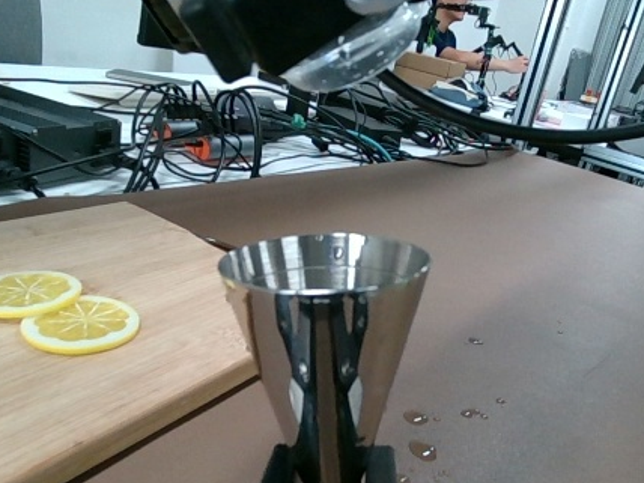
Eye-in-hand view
point (410, 154) → the jigger at (322, 328) length ... 992mm
the jigger at (322, 328) distance from lens ... 106mm
depth reading for point (516, 443) ... 331mm
